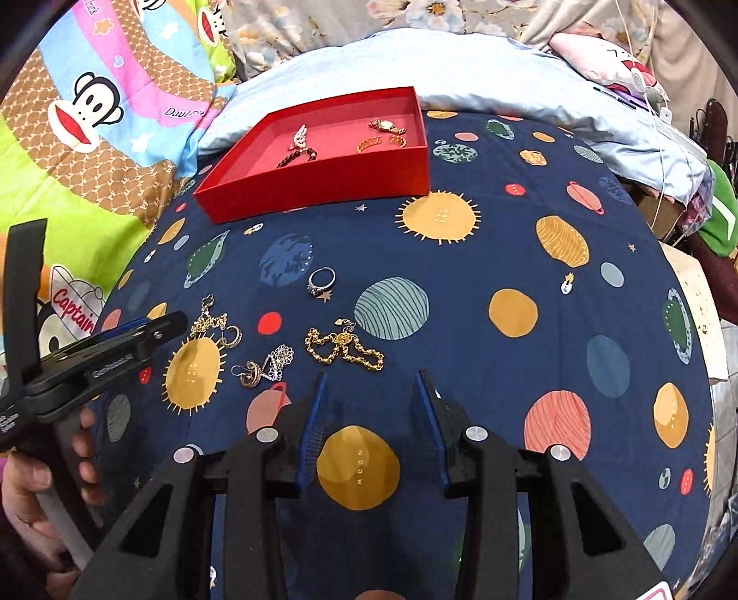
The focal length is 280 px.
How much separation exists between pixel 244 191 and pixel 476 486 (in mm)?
289

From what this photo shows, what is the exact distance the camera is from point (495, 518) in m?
0.047

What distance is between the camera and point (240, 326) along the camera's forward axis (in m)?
0.203

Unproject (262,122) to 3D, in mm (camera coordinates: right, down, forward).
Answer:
(-171, -297, 356)

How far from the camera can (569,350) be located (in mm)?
148

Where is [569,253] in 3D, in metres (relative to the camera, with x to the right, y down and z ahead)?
(0.160, -0.046, 0.185)

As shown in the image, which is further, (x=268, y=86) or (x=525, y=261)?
(x=268, y=86)

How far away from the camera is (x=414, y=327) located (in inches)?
6.98

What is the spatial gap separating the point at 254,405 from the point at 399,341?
10.2cm

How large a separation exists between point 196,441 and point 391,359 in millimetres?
149

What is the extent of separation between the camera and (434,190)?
0.245 m

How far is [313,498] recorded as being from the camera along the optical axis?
0.433 ft

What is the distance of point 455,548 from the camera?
0.104 metres

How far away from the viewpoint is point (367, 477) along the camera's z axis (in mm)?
135

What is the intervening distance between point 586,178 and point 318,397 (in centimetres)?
35.5

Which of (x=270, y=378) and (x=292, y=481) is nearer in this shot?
(x=292, y=481)

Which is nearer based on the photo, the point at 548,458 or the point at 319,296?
the point at 548,458

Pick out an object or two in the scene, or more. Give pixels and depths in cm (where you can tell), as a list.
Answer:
- clover-pendant gold necklace (210, 319)
- gold chain bracelet (344, 349)
- red tray (323, 185): 23.9 cm
- cable (661, 157)
- silver ring (321, 280)
